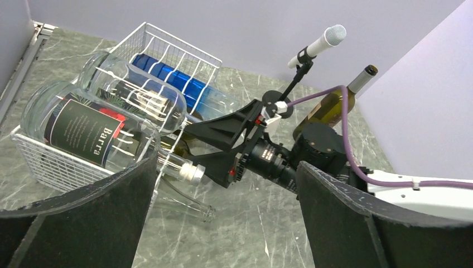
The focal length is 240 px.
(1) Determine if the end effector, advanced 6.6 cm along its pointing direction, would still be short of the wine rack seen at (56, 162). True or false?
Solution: True
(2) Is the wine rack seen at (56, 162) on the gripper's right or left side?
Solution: left
